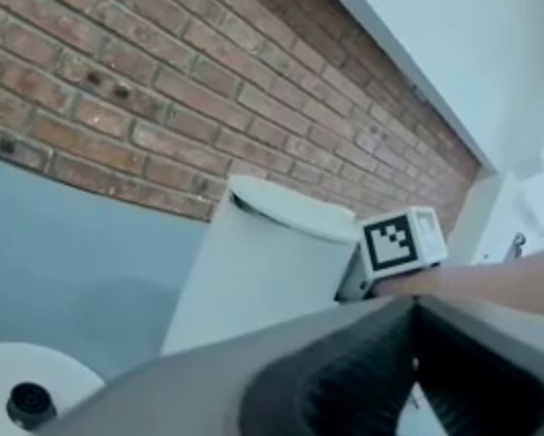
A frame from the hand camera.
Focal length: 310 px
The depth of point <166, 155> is 70.3 cm.
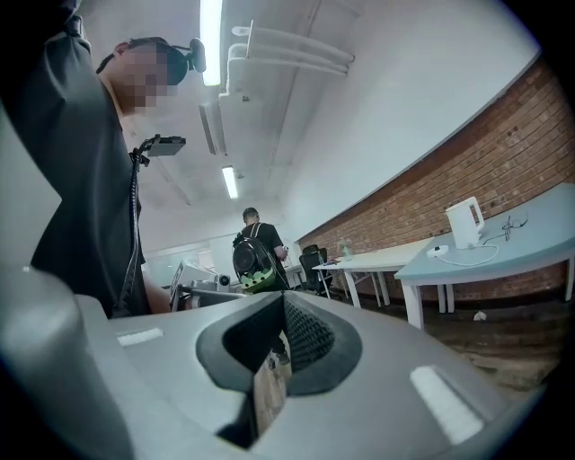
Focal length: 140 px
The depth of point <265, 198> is 436.5 cm.
